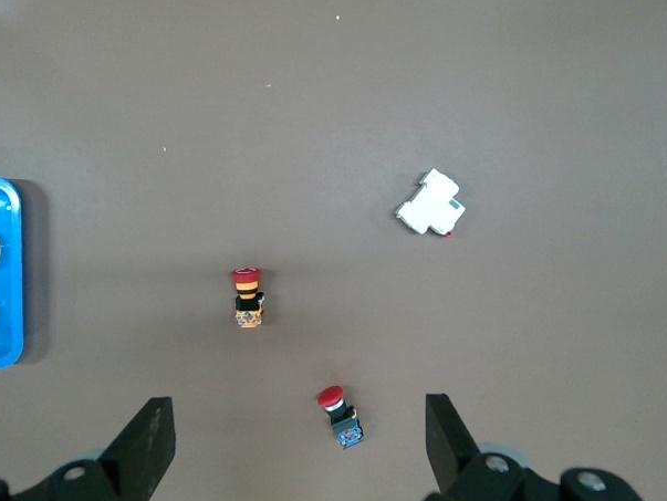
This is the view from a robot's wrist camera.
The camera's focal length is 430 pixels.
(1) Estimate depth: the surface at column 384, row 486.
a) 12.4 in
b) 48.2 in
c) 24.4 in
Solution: c
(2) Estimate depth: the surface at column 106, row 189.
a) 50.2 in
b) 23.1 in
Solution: b
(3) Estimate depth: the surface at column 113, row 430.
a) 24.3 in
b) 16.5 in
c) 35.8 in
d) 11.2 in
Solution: a
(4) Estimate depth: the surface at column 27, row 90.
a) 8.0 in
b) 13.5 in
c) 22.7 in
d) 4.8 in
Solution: c
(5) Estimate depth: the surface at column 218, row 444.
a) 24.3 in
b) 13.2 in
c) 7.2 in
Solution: a
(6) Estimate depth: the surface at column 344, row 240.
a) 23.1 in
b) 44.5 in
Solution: a
